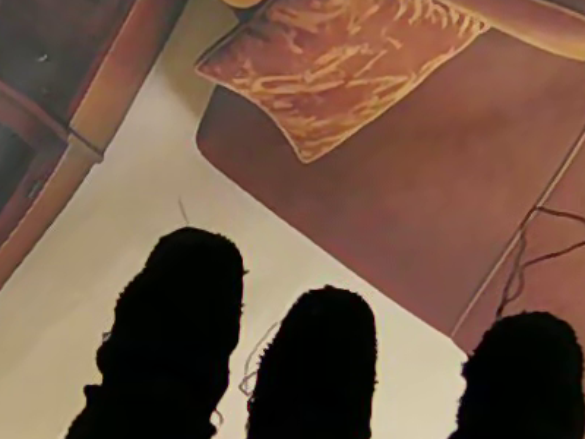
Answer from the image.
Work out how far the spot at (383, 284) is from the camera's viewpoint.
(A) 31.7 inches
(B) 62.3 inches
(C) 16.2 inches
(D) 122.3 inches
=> (A)
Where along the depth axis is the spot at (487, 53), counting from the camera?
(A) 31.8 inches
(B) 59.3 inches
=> (A)
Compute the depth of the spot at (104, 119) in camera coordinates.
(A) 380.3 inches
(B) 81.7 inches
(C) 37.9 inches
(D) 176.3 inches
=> (C)
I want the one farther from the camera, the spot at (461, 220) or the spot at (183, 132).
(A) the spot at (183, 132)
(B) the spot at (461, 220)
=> (A)
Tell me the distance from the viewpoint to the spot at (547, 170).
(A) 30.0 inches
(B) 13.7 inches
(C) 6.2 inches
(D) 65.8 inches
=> (A)
